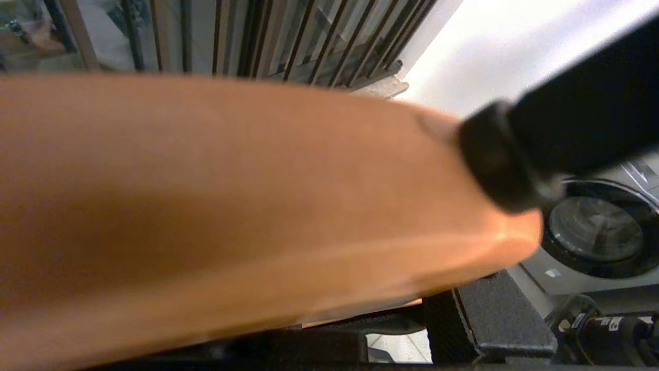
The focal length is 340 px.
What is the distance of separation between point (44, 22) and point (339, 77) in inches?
37.35

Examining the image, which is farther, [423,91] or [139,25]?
[423,91]

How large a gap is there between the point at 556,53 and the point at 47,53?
1.382m

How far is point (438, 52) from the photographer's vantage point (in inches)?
55.26

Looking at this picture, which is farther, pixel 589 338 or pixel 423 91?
pixel 423 91

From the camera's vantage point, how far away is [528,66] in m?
1.226

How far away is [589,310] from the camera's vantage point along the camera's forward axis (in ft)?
1.864

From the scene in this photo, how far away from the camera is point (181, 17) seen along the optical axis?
62.6cm

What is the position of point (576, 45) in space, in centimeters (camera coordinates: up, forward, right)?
(46.4, 110.4, 79.7)

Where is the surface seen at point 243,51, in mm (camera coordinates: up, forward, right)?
(335, 827, -219)

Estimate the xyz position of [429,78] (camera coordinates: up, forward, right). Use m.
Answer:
(0.486, 1.498, 0.425)

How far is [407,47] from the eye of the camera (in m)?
1.453

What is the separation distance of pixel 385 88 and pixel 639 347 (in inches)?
51.72

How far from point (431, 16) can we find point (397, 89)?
34.9 centimetres

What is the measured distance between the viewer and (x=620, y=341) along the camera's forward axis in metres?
0.504

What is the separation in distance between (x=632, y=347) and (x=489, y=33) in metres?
1.113

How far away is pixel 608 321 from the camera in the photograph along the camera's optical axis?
0.534 meters

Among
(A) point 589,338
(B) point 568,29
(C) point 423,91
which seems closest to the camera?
(A) point 589,338

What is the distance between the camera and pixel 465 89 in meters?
1.425

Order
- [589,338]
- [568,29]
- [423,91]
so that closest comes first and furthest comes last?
[589,338] → [568,29] → [423,91]

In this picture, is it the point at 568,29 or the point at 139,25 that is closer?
the point at 139,25

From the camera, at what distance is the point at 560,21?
1.102m

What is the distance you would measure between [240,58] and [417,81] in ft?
3.109
